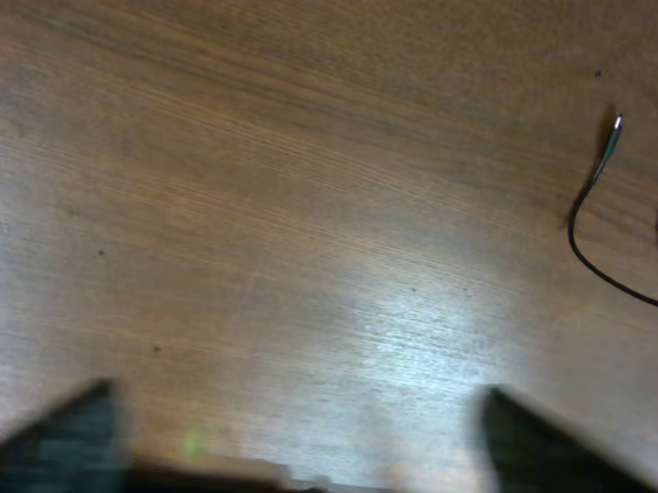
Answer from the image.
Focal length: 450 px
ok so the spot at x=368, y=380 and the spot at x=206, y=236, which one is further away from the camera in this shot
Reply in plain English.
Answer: The spot at x=368, y=380 is deeper.
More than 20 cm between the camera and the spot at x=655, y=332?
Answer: Yes
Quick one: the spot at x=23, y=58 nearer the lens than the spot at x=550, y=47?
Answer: Yes
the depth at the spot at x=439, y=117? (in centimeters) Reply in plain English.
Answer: About 27.0 cm.
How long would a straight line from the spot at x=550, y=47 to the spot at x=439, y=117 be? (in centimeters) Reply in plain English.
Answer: ~7.4 cm
